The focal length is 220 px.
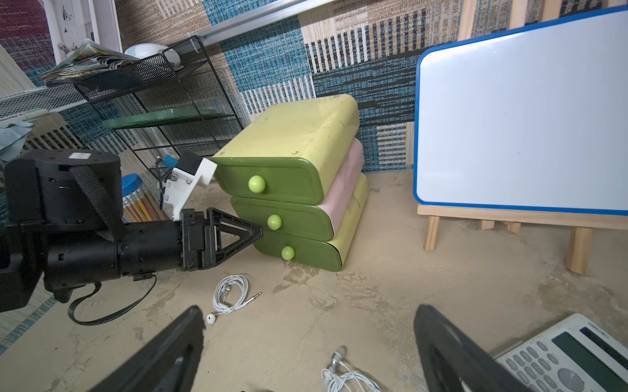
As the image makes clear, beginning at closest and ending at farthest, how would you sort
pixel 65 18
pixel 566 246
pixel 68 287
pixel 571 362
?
pixel 68 287 < pixel 571 362 < pixel 566 246 < pixel 65 18

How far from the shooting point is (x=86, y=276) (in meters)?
0.214

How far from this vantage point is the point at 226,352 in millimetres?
350

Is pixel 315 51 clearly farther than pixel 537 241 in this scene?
Yes

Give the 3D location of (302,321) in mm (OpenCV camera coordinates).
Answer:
(-13, 192, 354)

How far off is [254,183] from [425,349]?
282 mm

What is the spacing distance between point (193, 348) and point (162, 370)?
19 millimetres

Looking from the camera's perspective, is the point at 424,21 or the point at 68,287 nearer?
the point at 68,287

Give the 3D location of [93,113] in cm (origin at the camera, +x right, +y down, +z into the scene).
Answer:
(-66.4, -23.0, 67.3)

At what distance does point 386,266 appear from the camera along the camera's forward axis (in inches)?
15.32

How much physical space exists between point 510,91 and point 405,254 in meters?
0.264

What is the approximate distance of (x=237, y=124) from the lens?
67.2cm

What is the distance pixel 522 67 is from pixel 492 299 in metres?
0.287

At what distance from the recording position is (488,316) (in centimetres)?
29.6

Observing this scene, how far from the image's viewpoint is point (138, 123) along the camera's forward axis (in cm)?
57.4

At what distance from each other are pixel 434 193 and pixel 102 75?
0.744 metres

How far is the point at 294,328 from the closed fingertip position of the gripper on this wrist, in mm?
297

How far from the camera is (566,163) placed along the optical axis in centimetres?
27.4

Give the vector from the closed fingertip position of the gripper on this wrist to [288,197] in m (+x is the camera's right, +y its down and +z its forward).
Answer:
(-0.032, -0.047, 0.232)

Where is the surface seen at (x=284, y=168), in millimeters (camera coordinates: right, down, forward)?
(-34, -31, 292)

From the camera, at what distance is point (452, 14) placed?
41.0 centimetres

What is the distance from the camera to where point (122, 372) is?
61 millimetres

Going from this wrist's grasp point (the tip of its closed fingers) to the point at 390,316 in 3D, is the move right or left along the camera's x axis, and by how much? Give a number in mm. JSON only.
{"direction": "right", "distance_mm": 118}

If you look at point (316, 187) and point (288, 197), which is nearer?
point (316, 187)

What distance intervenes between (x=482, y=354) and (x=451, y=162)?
1.041 feet

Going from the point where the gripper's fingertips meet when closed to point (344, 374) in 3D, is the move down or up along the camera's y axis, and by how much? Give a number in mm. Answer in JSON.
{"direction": "down", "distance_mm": 167}

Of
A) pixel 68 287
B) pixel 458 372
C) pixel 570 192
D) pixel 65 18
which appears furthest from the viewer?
pixel 65 18
